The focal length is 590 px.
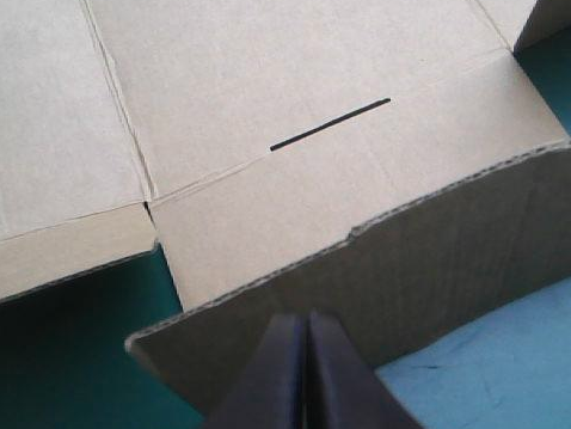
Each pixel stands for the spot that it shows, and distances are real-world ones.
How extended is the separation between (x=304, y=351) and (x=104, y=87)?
22.1cm

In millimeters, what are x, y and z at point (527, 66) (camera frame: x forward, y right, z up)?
(266, 110, 67)

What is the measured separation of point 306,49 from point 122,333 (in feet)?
0.503

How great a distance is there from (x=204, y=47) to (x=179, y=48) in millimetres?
12

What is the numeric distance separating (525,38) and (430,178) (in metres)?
0.077

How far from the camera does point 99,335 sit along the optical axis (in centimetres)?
24.2

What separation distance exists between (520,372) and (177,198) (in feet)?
0.506

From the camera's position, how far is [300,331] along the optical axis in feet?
0.350

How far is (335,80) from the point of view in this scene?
273 millimetres

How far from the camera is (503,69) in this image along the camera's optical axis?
0.872 ft

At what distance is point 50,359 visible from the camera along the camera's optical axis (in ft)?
0.790

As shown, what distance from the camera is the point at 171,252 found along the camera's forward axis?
0.819ft

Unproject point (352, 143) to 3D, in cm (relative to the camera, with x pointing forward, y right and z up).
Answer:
(26.0, 3.0, 3.1)

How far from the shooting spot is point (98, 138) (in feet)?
0.901

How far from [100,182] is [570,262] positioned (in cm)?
19.5

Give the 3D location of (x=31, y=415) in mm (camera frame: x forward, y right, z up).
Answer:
(234, -97, -77)

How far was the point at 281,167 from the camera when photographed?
10.20 inches

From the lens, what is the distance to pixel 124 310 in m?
0.245
